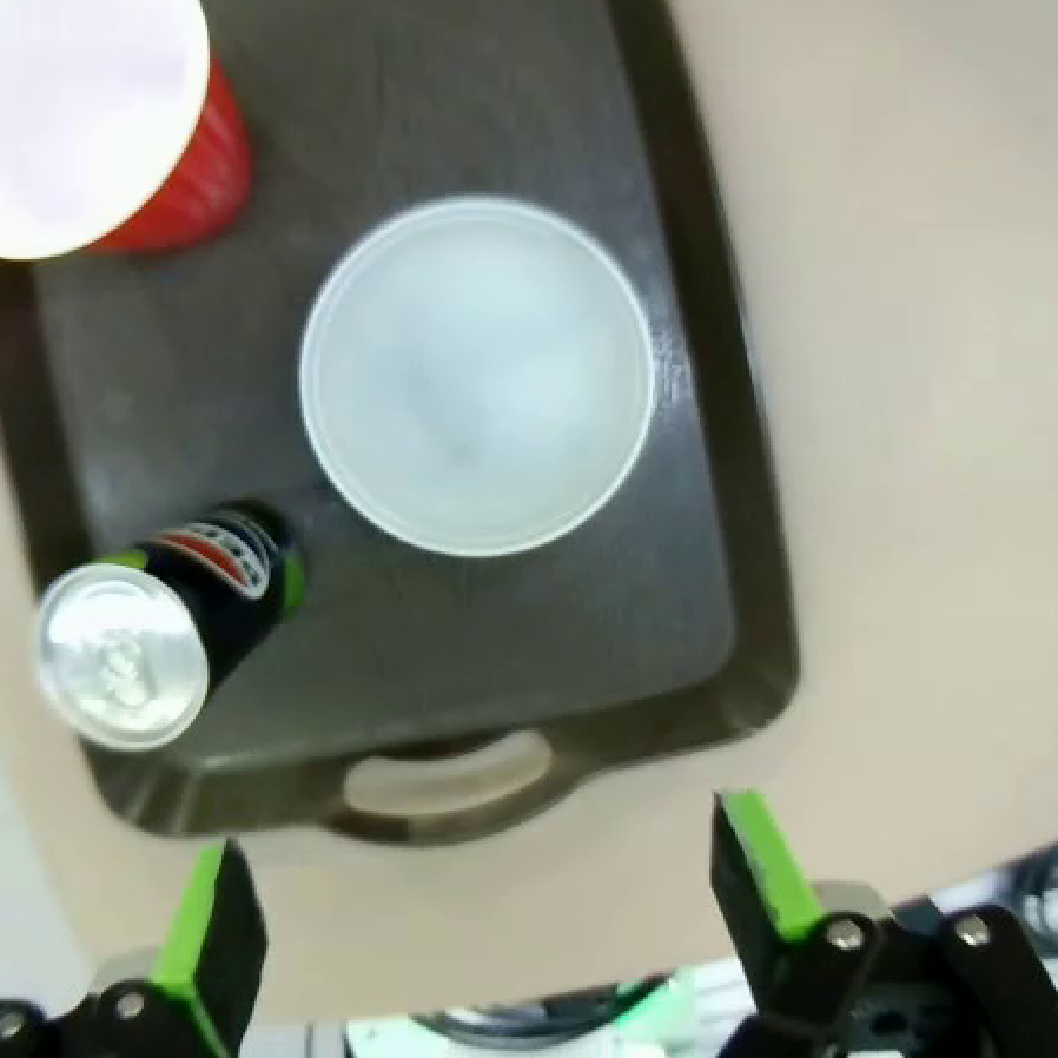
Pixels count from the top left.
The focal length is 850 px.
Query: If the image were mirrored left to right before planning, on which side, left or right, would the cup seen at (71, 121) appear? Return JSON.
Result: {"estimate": "right"}
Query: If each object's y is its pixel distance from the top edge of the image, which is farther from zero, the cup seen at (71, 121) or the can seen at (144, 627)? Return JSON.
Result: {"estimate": "the can"}
